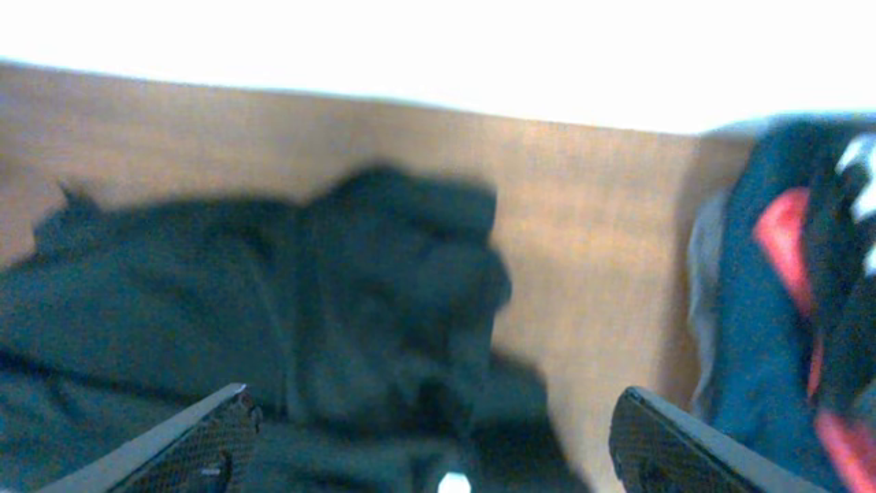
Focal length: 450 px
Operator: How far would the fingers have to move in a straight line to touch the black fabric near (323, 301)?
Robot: The straight-line distance between the gripper tips and the black fabric near (323, 301) is 12.5 inches.
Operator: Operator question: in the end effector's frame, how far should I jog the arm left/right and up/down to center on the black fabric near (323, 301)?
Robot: The alignment correction needed for the black fabric near (323, 301) in the gripper's own frame is 3.9 inches left and 5.5 inches down.
